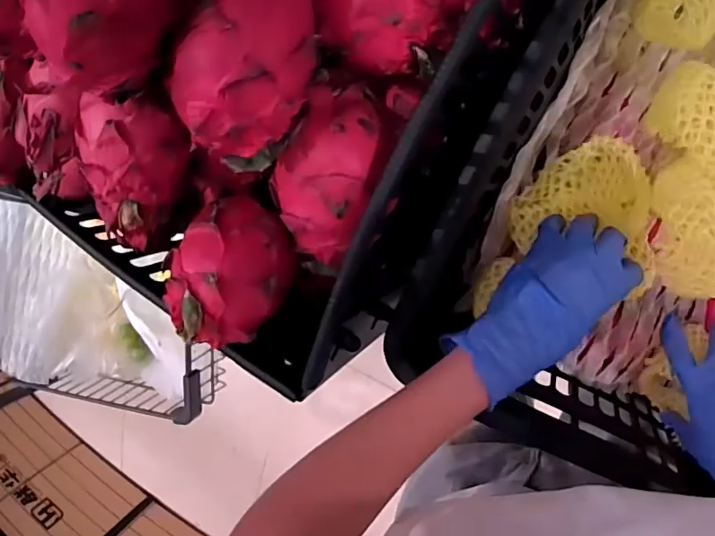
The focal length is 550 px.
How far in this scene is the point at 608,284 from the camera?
36.2 centimetres

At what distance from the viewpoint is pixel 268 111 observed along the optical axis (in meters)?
0.265

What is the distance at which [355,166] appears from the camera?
1.007 feet

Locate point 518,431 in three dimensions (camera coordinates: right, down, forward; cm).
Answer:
(12.6, 13.2, 41.6)

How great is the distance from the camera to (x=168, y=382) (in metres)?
0.801

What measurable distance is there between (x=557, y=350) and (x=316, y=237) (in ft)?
0.576

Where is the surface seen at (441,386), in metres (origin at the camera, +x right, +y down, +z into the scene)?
(0.053, 0.077, 0.349)

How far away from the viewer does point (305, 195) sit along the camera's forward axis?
31.4 centimetres

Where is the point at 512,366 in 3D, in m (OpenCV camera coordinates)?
(0.102, 0.065, 0.349)

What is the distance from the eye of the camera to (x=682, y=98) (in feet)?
1.086

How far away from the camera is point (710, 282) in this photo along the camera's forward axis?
33.1 centimetres

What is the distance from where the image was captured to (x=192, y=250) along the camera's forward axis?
0.322 metres

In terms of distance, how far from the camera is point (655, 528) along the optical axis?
0.918ft
